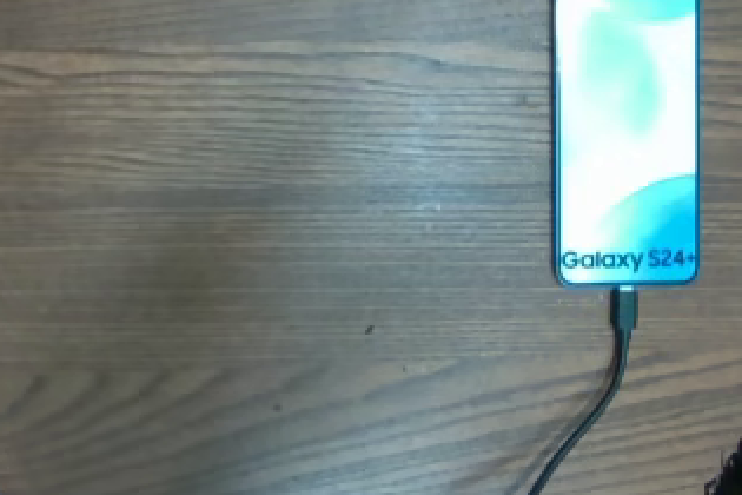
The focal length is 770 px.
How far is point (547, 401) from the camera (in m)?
0.403
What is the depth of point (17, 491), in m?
0.386
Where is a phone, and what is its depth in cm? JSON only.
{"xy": [625, 15], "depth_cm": 39.1}
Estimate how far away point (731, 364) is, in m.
0.410
